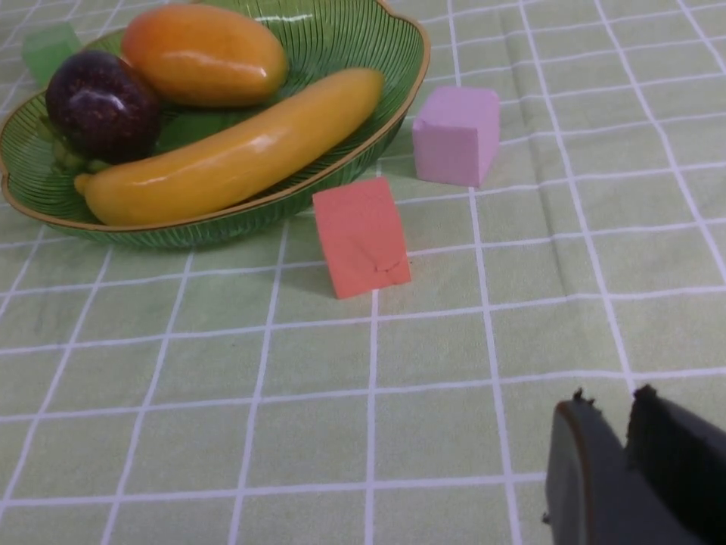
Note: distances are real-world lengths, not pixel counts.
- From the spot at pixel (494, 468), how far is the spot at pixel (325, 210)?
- 130 mm
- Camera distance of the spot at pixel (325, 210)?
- 302 mm
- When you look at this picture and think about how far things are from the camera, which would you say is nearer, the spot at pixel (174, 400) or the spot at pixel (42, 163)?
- the spot at pixel (174, 400)
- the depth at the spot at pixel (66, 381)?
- 305 mm
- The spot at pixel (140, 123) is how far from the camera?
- 372 mm
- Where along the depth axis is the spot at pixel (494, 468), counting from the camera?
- 238 mm
